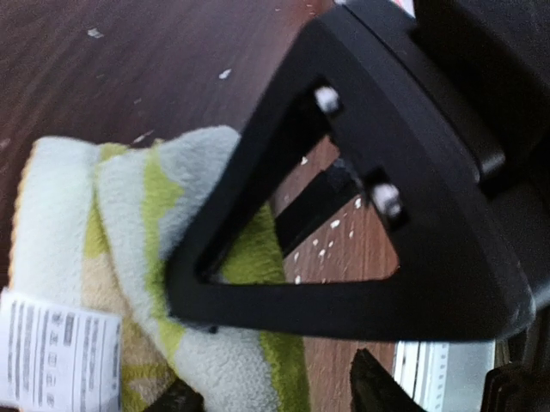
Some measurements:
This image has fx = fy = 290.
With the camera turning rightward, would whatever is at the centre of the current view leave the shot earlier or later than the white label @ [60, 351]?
later
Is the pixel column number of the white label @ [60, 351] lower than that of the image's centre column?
yes
